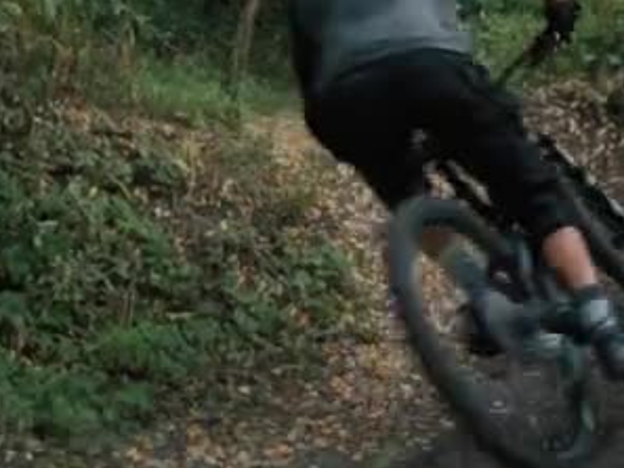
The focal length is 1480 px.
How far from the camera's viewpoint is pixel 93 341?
18.7ft

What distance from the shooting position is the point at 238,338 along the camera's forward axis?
20.0 feet

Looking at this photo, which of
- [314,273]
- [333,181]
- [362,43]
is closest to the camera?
[362,43]

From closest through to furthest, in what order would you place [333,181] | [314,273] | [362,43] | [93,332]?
[362,43] → [93,332] → [314,273] → [333,181]

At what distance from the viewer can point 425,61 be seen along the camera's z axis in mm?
4210

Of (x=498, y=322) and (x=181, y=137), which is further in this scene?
(x=181, y=137)

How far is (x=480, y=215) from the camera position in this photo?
15.7 ft

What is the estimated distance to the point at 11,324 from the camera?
5.56 metres

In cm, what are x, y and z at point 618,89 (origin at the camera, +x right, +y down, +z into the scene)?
(176, -83, 838)

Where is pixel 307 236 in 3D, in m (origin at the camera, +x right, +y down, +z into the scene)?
(-0.02, 0.01, 7.32)

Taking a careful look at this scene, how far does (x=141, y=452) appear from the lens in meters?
5.16

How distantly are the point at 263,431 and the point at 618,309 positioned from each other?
1399 millimetres

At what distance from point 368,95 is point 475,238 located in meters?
0.64

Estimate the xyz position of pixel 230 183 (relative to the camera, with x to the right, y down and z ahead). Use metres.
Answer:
(-0.40, -0.25, 7.29)

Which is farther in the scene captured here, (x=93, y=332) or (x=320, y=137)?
(x=93, y=332)

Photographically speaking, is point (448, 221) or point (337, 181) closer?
point (448, 221)

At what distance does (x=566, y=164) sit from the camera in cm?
524

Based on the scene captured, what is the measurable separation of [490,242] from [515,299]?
206 millimetres

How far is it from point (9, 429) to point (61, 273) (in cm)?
98

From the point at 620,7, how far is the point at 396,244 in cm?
536

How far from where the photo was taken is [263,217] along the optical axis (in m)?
7.24

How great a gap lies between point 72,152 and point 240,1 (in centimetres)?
478

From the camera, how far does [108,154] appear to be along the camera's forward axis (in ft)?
22.5
